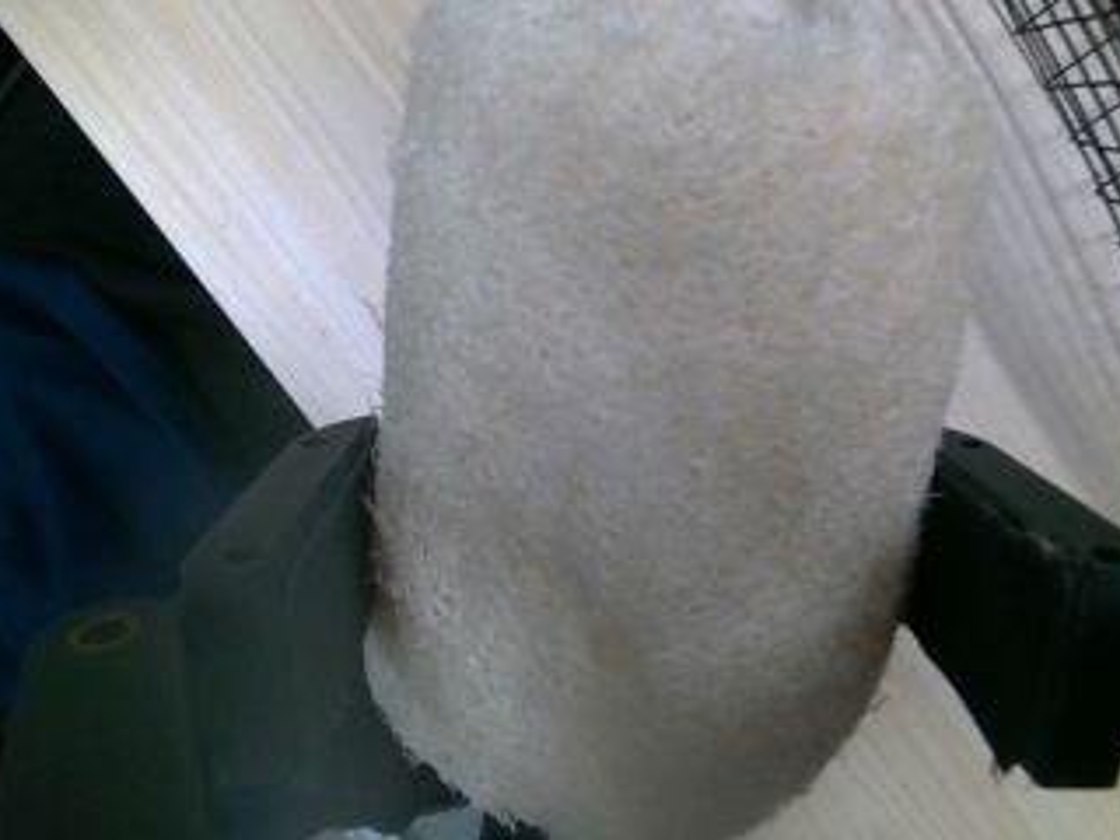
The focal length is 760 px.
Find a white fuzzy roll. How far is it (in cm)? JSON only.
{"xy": [691, 166], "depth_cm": 5.9}
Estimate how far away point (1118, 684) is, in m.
0.068
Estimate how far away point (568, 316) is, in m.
0.065
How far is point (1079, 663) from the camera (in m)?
0.067
